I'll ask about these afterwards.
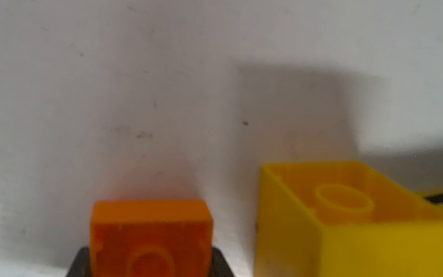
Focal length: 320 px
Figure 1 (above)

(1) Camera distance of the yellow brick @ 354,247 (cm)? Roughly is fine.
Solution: 8 cm
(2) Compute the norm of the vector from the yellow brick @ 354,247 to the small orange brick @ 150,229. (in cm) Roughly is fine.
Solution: 5 cm
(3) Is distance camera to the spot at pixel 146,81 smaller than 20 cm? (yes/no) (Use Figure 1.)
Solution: Yes
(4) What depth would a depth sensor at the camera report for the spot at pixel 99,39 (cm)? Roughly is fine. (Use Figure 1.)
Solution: 8 cm
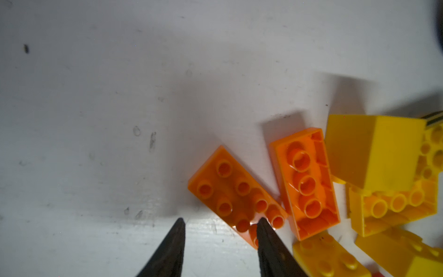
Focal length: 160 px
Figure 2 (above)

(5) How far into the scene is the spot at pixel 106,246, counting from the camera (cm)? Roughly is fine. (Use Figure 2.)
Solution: 10 cm
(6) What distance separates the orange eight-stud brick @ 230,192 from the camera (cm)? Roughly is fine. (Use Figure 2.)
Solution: 10 cm
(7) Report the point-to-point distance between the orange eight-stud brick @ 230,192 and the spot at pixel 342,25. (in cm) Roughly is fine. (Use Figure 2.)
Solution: 12 cm
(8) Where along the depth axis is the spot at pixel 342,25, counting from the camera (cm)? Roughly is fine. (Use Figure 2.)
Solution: 10 cm
